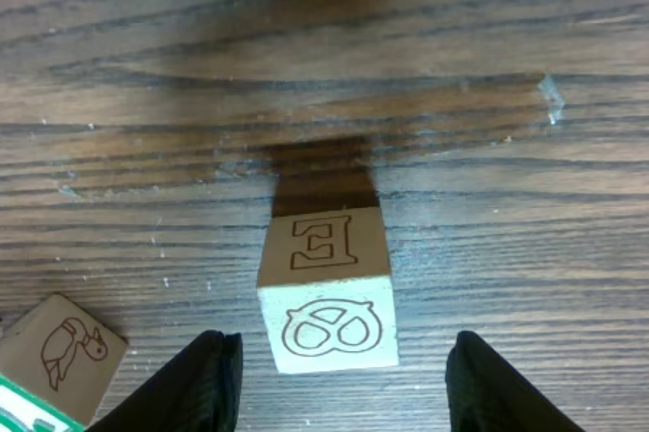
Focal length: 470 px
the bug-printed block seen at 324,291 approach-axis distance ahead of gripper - 13 mm
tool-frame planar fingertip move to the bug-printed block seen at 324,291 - Right: 0 mm, then up: 7 mm
